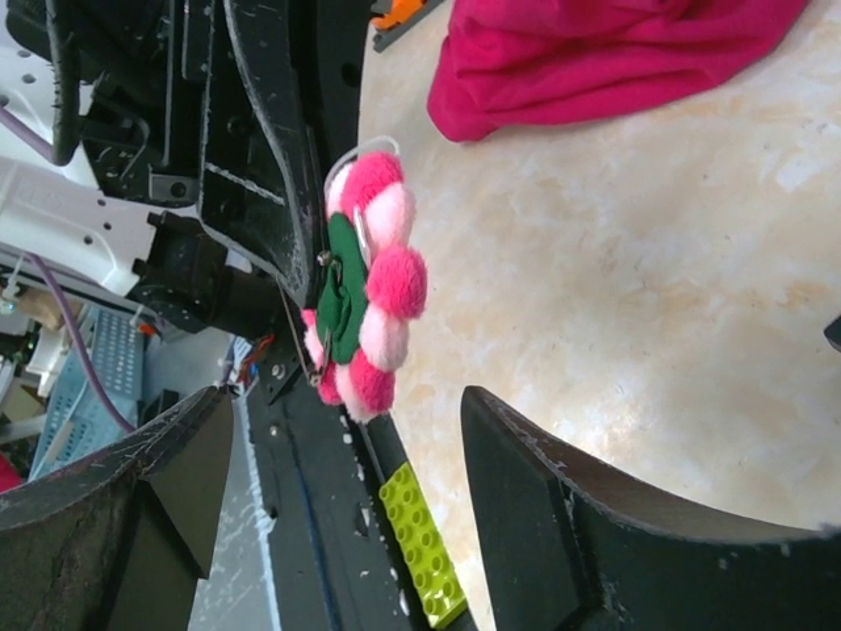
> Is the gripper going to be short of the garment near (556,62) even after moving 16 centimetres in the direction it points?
yes
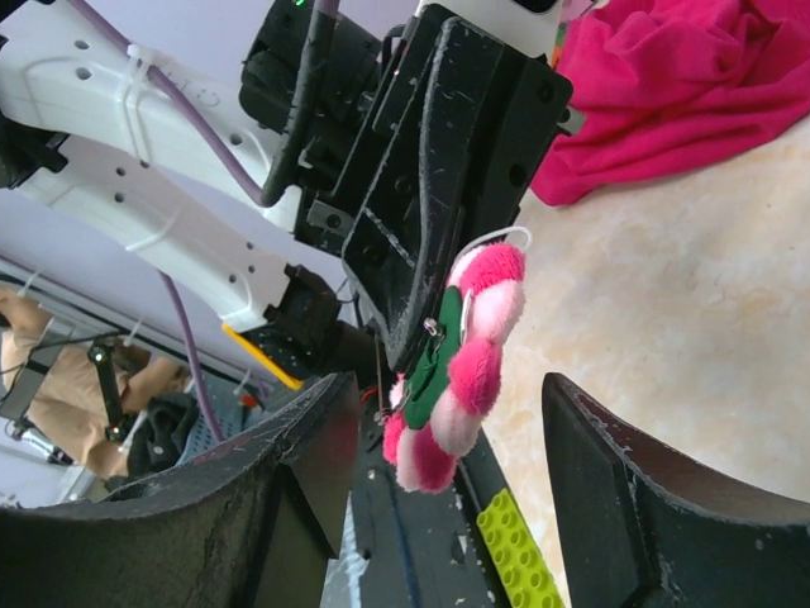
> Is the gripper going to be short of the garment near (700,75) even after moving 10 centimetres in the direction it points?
yes
